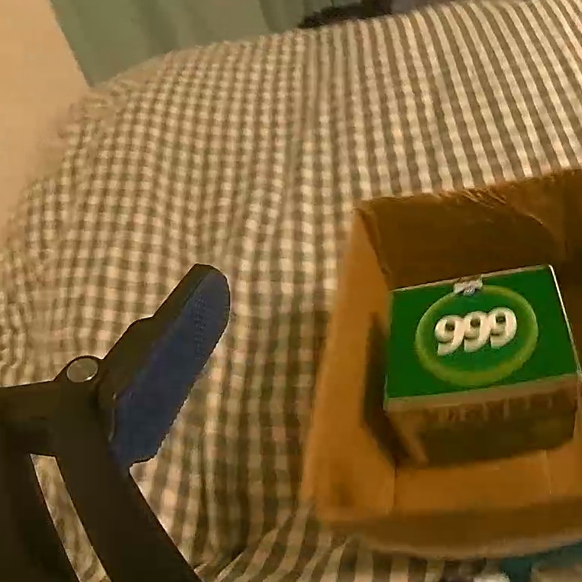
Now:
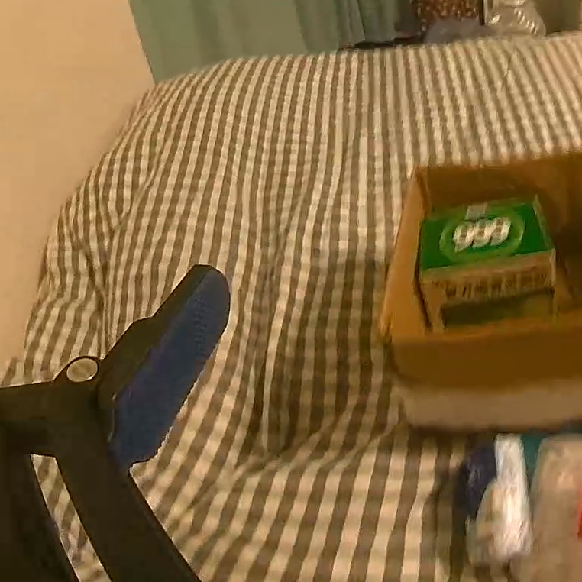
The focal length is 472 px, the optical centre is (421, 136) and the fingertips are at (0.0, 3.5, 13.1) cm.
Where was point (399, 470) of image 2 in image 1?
out of view
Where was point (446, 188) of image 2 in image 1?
[409, 221]
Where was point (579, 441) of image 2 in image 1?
out of view
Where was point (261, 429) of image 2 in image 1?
[209, 525]
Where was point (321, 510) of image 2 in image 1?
out of view
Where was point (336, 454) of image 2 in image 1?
[294, 563]
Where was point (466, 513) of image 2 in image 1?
out of view
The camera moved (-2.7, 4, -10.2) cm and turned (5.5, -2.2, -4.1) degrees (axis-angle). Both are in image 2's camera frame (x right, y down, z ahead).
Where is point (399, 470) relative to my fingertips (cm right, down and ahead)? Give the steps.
Same point in image 1: out of view, so can't triangulate
Depth by eye ≈ 23.0 cm
Right of the camera ≈ -1.3 cm
Down from the camera ≈ 20.0 cm
From the fingertips = (right, down, depth) - fingertips = (-1.3, 20.0, 23.0) - (0.0, 3.5, 13.1) = (-1.3, 16.5, 9.9) cm
Between the fingers? no
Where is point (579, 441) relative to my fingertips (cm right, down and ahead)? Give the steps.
Same point in image 1: out of view, so can't triangulate
Depth by eye ≈ 21.0 cm
Right of the camera ≈ 8.7 cm
Down from the camera ≈ 16.8 cm
From the fingertips = (right, down, depth) - fingertips = (8.7, 16.8, 21.0) - (0.0, 3.5, 13.1) = (8.7, 13.3, 7.9) cm
Between the fingers? no
